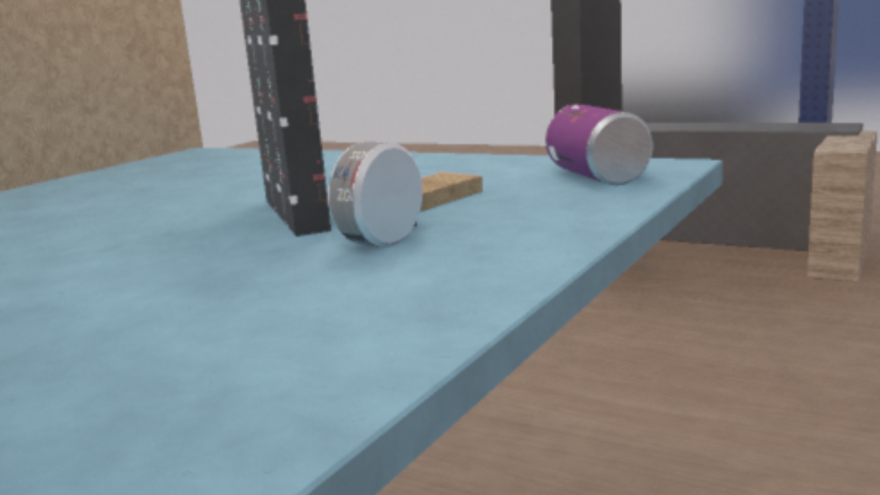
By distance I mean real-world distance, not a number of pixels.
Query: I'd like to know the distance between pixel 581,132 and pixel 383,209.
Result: 27.2 cm
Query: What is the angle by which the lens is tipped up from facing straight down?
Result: 74°
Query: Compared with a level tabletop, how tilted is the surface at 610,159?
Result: 90°
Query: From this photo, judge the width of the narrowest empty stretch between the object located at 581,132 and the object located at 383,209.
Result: 20.5 cm
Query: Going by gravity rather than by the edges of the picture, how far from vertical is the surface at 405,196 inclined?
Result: 0°
